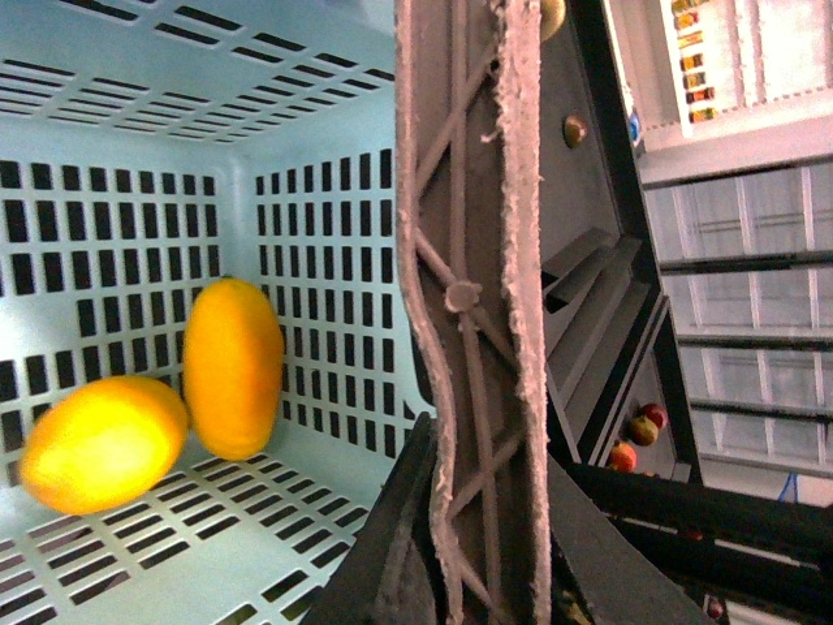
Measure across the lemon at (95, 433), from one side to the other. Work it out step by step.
Physical size ~ 6.6 cm
Opposite edges: (68, 394), (140, 495)
Size in the image = sqrt((140 - 68)**2 + (495 - 394)**2) = 124 px
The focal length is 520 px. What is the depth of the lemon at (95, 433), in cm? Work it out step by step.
Depth = focal length * physical size / size in the image = 520 * 6.6 / 124 = 27.7 cm
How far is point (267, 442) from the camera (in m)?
0.351
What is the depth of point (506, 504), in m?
0.070
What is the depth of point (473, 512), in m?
0.070
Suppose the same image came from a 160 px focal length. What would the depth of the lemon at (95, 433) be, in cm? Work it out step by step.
Depth = focal length * physical size / size in the image = 160 * 6.6 / 124 = 8.5 cm
